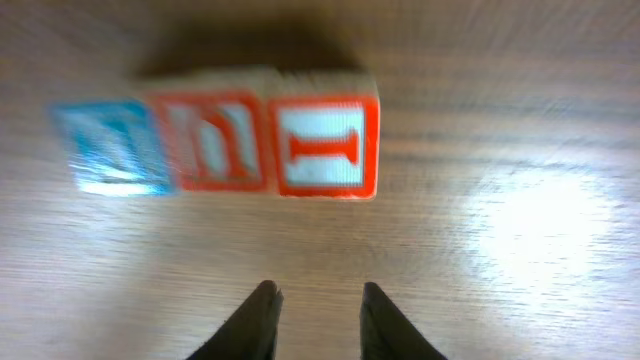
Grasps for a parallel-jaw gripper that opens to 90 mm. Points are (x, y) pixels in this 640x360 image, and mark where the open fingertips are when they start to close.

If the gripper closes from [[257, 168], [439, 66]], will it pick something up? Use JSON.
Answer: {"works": false, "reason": "finger_hits_object"}

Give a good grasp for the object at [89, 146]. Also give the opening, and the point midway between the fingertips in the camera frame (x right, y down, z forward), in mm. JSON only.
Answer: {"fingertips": [[240, 3], [268, 206]], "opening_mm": 71, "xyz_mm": [-21, -21, 112]}

